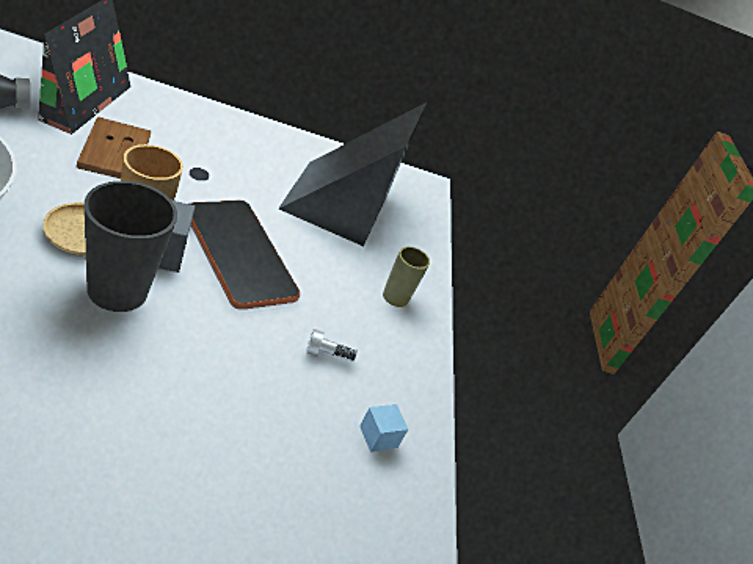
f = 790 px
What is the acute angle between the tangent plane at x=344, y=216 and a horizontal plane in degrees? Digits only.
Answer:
90
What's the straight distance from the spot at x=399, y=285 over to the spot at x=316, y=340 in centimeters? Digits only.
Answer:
12.1
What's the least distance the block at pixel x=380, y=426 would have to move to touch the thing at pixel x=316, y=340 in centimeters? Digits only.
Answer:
6.2
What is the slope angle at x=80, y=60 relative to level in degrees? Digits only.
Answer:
70
